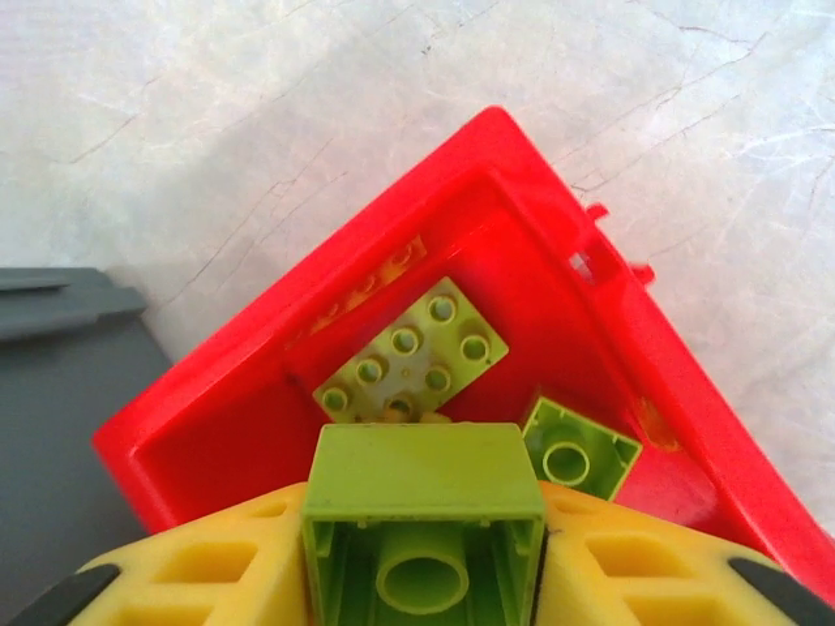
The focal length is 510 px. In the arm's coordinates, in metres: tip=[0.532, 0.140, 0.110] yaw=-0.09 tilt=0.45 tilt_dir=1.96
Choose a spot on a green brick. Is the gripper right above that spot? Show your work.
Green brick: pixel (576, 453)
Spot straight below the gripper: (419, 508)
Gap right in the image: about 0.032 m
Gap up in the image: about -0.009 m (measured parallel to the ground, though from here the point appears above the landing spot)
Image right, in the arm's axes = (cos(yaw), sin(yaw)) = (cos(-0.09), sin(-0.09)) = (0.996, -0.090)
Image up, in the arm's axes = (-sin(yaw), cos(yaw)) = (0.090, 0.996)
Move = gap right * image right + gap up * image up = 0.032 * (0.996, -0.090) + (-0.009) * (0.090, 0.996) = (0.031, -0.012) m
New position = tip + move = (0.532, 0.140) + (0.031, -0.012) = (0.563, 0.128) m
Length of the move = sqrt(0.031^2 + (-0.012)^2) = 0.033 m
Lined up (within 0.02 m)? 0.033 >= 0.02, so no
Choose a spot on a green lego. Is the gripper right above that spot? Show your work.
Green lego: pixel (424, 514)
Spot straight below the gripper: (419, 508)
Gap right in the image: about 0.005 m
Gap up in the image: about 0.010 m
Image right, in the arm's axes = (cos(yaw), sin(yaw)) = (cos(-0.09), sin(-0.09)) = (0.996, -0.090)
Image up, in the arm's axes = (-sin(yaw), cos(yaw)) = (0.090, 0.996)
Move = gap right * image right + gap up * image up = 0.005 * (0.996, -0.090) + 0.010 * (0.090, 0.996) = (0.006, 0.010) m
New position = tip + move = (0.532, 0.140) + (0.006, 0.010) = (0.538, 0.150) m
Length of the move = sqrt(0.006^2 + 0.010^2) = 0.012 m
Lined up (within 0.02 m)? 0.012 < 0.02, so yes
